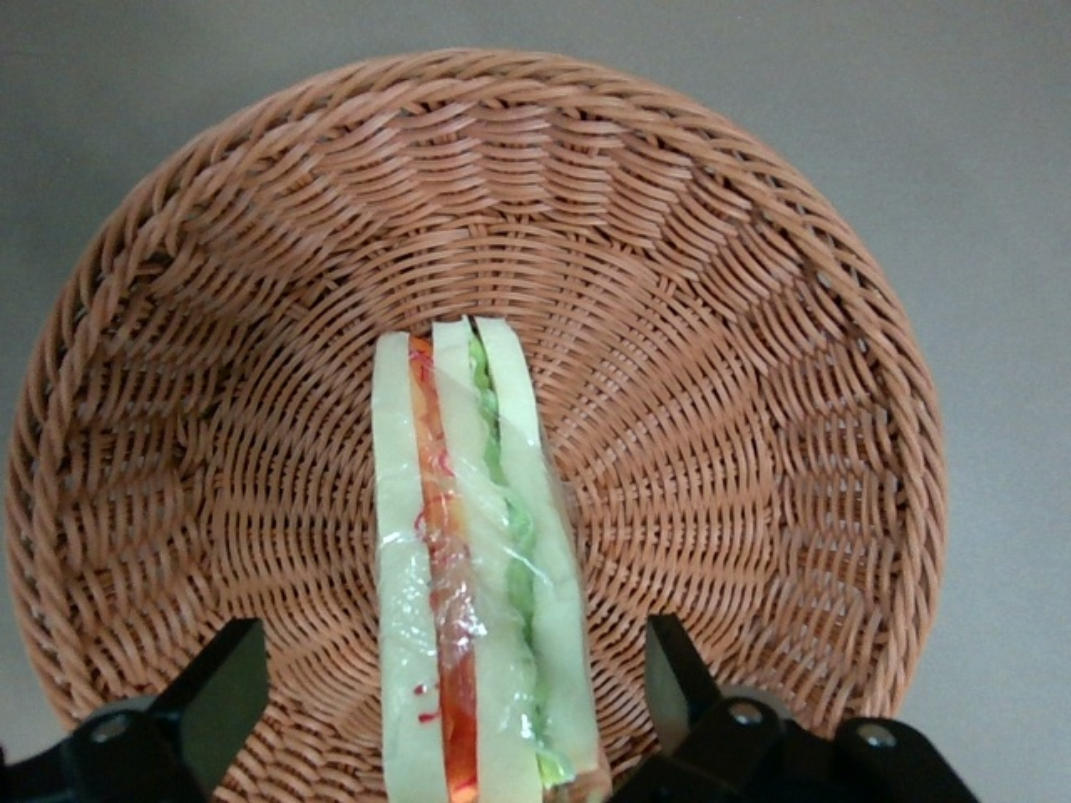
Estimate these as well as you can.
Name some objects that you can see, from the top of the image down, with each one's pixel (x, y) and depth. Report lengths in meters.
brown wicker basket: [737, 400]; 0.238 m
wrapped sandwich: [487, 696]; 0.141 m

